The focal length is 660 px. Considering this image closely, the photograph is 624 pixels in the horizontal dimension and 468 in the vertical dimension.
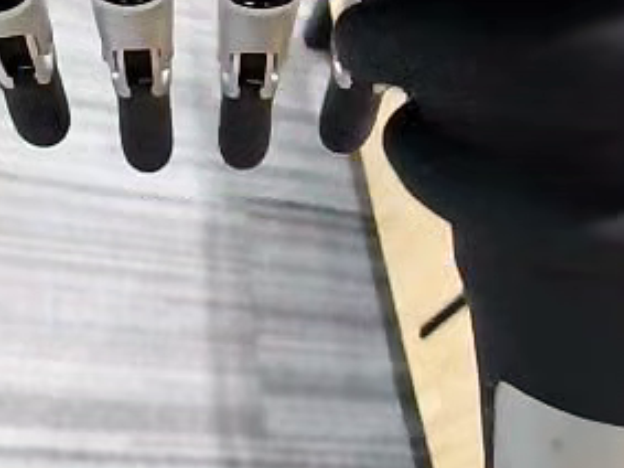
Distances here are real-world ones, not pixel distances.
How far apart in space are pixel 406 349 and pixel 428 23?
0.887 metres

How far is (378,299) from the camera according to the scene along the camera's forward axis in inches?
41.19

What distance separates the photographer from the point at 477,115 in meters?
0.064

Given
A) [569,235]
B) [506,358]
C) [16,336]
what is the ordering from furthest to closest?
[16,336], [506,358], [569,235]

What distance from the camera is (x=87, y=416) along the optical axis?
715 mm

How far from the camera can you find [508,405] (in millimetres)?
92

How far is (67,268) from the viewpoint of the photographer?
0.834m

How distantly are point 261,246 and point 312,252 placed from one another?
3.37 inches

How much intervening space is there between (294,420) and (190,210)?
35.0 centimetres

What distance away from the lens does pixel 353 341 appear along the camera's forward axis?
97.5cm

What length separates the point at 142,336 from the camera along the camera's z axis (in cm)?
81.8

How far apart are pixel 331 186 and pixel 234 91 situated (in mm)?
975

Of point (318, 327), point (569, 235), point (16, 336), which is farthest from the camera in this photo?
point (318, 327)

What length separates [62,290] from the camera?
0.808 meters

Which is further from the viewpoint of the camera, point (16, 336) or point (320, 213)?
point (320, 213)

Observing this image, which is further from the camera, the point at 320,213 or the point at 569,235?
the point at 320,213

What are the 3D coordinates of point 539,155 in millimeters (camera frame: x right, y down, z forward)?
(19, -6, 63)

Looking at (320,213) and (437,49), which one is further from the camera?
(320,213)

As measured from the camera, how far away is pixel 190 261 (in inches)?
36.64

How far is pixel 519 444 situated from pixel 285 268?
913mm

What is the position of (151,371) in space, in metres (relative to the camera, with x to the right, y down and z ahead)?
(-0.198, 0.170, 0.792)

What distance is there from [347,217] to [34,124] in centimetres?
96.9

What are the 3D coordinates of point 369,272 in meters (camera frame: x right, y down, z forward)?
(0.087, 0.063, 1.072)
